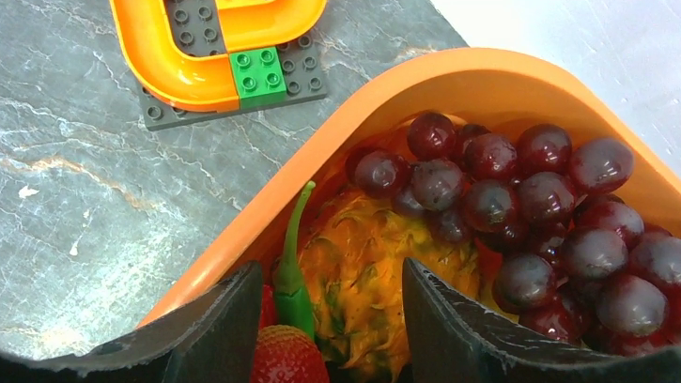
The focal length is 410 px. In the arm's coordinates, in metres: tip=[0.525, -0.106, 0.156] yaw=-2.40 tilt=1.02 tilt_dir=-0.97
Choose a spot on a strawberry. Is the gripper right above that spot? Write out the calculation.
Strawberry: at (289, 382)
Where the gripper would land: (313, 270)
Offset right in the image ≈ -0.017 m
Offset up in the image ≈ -0.035 m
Image right, in the arm's axes = (cos(yaw), sin(yaw)) = (cos(-2.40), sin(-2.40)) = (-0.737, -0.675)
Image up, in the arm's axes = (-sin(yaw), cos(yaw)) = (0.675, -0.737)
Move = offset right * image right + offset up * image up = -0.017 * (-0.737, -0.675) + (-0.035) * (0.675, -0.737) = (-0.011, 0.037) m
Target = tip + move = (0.525, -0.106) + (-0.011, 0.037) = (0.514, -0.069) m
Distance to move = sqrt((-0.011)^2 + 0.037^2) = 0.039 m
Lined up (within 0.02 m)? 0.039 >= 0.02, so no
